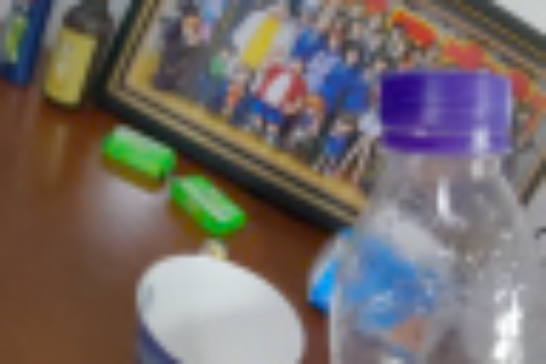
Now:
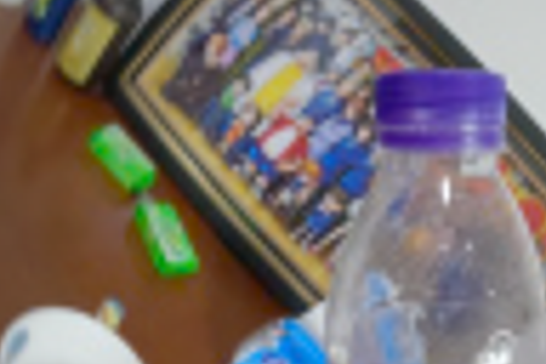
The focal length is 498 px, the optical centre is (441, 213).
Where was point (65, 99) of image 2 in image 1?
[61, 123]
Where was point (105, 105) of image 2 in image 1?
[101, 114]
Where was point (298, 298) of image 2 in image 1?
[336, 219]
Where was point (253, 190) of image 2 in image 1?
[266, 139]
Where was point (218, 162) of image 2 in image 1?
[226, 126]
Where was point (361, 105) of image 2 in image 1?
[341, 34]
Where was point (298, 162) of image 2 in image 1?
[300, 100]
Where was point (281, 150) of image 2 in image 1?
[282, 95]
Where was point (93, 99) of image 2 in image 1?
[89, 113]
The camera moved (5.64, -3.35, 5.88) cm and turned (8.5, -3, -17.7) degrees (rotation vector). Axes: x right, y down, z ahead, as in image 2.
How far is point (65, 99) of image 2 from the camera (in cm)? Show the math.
In image 1: (61, 123)
Lens distortion: too large to triangulate
Depth ≈ 44.0 cm
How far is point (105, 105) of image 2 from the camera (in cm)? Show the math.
In image 1: (101, 114)
Lens distortion: too large to triangulate
Depth ≈ 50.3 cm
